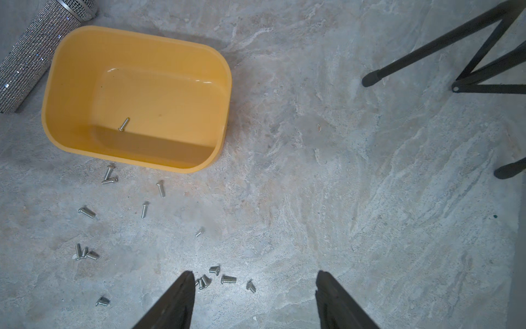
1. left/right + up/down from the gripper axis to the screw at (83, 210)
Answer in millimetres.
The gripper should go 285 mm to the left and 97 mm down.
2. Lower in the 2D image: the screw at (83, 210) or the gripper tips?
The gripper tips are lower in the 2D image.
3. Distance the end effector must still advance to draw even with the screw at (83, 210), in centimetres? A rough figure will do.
18 cm from the fingertips.
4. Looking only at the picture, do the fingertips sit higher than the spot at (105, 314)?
Yes.
